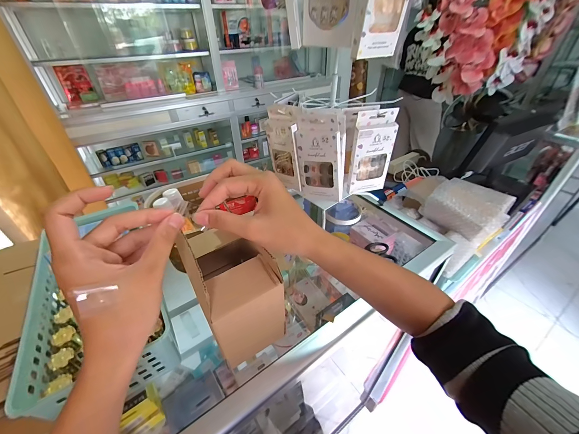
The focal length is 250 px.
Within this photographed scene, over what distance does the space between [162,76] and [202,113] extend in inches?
12.53

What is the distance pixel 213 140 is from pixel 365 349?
1.569 m

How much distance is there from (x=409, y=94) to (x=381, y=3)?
7.472ft

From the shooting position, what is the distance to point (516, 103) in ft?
3.710

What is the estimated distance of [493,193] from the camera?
0.670 meters

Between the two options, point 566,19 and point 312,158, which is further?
point 566,19

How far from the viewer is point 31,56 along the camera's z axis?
50.64 inches

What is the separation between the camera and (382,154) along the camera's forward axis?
1.373ft

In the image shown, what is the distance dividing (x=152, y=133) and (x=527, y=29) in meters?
1.751

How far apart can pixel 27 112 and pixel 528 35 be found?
1745 millimetres

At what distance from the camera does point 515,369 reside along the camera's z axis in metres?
0.252

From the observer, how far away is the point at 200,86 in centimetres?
164.4

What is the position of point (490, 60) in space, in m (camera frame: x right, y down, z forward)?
(0.672, -0.525, 0.833)

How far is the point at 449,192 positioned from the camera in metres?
0.653

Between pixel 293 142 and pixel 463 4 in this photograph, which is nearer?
pixel 293 142

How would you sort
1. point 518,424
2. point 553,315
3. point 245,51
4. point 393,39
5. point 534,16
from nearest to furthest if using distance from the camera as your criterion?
point 518,424, point 393,39, point 534,16, point 553,315, point 245,51

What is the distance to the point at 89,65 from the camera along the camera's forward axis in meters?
1.488

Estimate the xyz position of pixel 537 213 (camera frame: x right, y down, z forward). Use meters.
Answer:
(0.909, -0.012, 0.914)

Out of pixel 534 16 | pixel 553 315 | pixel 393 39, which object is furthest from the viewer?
pixel 553 315

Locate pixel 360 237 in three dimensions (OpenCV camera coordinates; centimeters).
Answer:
(16.5, 4.8, 57.7)

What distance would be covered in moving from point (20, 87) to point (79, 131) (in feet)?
1.543

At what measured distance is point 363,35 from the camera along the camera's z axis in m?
0.301

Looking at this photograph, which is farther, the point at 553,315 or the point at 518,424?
the point at 553,315
